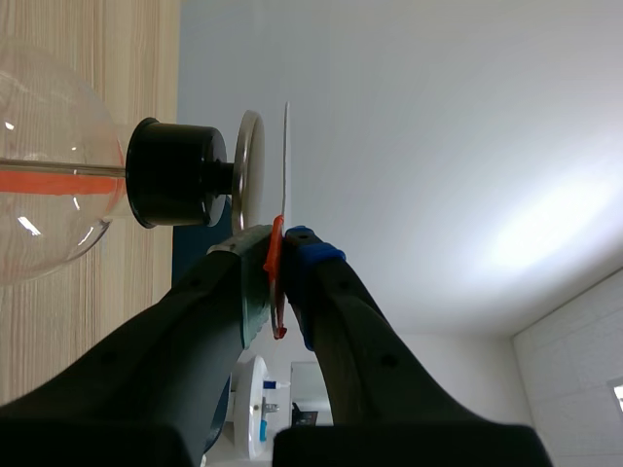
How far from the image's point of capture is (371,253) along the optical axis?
1.837 metres

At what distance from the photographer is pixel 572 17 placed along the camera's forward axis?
89.2cm

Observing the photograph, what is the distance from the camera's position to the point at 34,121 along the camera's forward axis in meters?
0.116

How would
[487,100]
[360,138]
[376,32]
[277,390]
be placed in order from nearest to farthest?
[376,32] → [487,100] → [360,138] → [277,390]

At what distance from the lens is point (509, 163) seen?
1304 millimetres

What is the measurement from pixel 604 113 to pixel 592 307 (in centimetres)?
141.4

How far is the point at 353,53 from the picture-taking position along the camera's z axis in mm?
965

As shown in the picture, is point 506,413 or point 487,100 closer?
point 487,100

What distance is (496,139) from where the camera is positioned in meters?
1.214

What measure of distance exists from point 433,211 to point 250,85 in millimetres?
884

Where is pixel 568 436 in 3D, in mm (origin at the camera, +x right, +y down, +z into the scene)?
(1478, 1210, 2214)

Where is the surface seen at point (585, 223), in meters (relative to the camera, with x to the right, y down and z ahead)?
(1.135, -0.034, 1.592)

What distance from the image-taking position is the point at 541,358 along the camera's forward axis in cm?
248.2

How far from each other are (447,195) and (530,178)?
291 millimetres

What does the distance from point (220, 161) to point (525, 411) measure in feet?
10.148

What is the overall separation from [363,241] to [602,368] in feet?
4.920

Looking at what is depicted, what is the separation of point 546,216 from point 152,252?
1.592 metres

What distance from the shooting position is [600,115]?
112.8 cm

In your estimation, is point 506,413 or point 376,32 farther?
point 506,413

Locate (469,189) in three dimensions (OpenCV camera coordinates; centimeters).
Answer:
(57.1, -15.8, 142.2)

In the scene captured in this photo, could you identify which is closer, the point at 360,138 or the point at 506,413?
the point at 360,138

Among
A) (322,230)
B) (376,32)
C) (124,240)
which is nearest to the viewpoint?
(124,240)

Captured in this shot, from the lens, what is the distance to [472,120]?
114.9 centimetres
